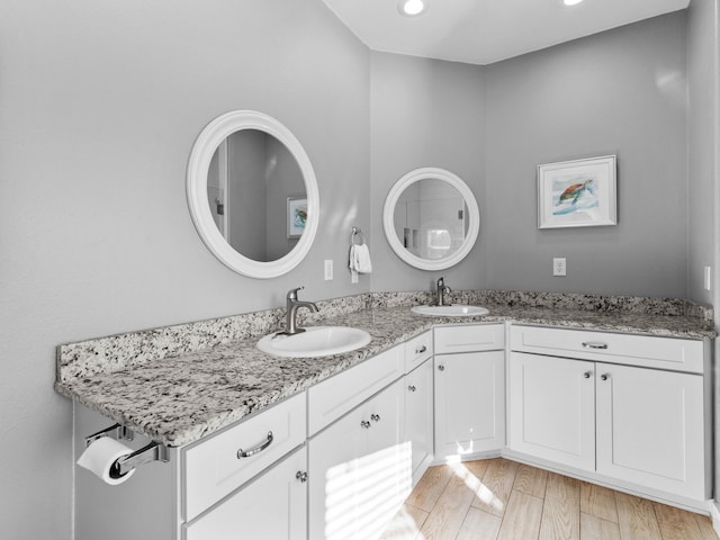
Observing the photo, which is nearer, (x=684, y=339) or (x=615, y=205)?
(x=684, y=339)

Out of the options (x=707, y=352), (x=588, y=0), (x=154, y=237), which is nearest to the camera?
(x=154, y=237)

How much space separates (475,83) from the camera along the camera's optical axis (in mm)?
2758

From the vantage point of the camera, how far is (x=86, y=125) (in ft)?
3.55

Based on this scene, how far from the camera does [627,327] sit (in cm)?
179

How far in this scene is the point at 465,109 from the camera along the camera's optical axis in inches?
108

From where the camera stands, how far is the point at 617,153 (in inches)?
91.0

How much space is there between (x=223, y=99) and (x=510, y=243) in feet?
6.83

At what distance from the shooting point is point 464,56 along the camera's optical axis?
266 cm

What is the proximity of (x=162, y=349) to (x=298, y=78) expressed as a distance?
146 cm

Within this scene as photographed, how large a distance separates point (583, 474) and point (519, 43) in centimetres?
265

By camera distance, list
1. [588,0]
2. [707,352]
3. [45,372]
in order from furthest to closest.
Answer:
[588,0] → [707,352] → [45,372]

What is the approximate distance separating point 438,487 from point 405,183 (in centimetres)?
185

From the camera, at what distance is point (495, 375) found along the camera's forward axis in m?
2.11

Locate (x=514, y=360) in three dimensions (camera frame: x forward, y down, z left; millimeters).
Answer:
(2086, 508, -868)

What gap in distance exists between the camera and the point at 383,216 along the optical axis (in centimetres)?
256

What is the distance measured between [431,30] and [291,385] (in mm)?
2354

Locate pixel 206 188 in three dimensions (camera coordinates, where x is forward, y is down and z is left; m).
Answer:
(1.41, -0.31, 0.58)

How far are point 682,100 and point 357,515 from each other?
2755mm

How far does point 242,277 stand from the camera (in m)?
1.58

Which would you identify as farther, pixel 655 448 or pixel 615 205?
pixel 615 205

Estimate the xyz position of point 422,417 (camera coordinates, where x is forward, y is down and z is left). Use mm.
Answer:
(1910, 760, -321)

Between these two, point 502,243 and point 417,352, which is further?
point 502,243
